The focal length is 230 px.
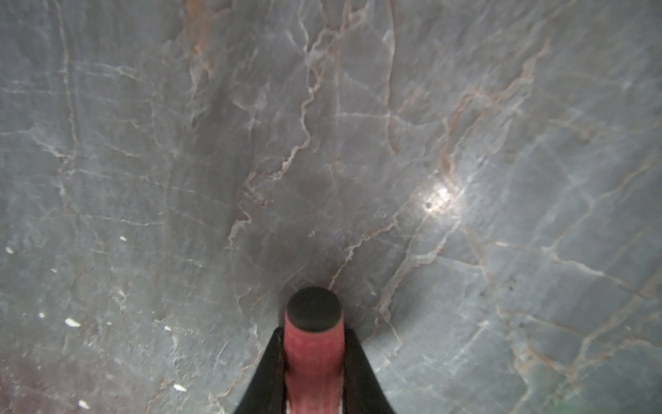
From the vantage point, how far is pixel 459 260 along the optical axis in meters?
0.08

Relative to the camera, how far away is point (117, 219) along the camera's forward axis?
0.09 meters

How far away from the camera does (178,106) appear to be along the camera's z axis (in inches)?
2.95

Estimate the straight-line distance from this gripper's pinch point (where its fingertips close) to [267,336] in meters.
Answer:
0.02

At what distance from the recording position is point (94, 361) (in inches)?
4.41

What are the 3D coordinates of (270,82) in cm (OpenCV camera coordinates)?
(-1.4, -3.5, 7.1)

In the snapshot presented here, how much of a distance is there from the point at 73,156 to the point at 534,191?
0.16 m

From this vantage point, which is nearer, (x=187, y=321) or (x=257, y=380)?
(x=257, y=380)

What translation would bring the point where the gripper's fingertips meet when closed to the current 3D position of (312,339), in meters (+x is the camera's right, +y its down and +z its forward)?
(-0.001, -0.012, -0.023)

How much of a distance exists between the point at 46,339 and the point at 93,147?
99 mm

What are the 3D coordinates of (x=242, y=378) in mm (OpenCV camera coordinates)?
(-35, 74, 107)

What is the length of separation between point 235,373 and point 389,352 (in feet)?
0.23

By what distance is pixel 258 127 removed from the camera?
0.245ft

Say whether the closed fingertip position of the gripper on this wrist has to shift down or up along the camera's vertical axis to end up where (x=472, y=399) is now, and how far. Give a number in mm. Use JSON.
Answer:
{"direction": "down", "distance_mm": 26}

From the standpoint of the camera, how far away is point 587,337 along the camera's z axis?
0.09 metres

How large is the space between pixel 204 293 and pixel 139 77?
7.6 centimetres

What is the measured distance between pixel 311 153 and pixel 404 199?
0.111 feet

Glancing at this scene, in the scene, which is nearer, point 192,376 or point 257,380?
point 257,380

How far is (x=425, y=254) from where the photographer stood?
81 millimetres

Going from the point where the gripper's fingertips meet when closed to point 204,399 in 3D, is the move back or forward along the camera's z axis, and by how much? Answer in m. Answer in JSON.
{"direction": "forward", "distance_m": 0.019}

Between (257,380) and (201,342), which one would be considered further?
(201,342)

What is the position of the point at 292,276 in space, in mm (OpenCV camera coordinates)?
(-10, 25, 89)

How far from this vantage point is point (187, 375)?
0.359 feet

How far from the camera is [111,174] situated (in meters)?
0.08
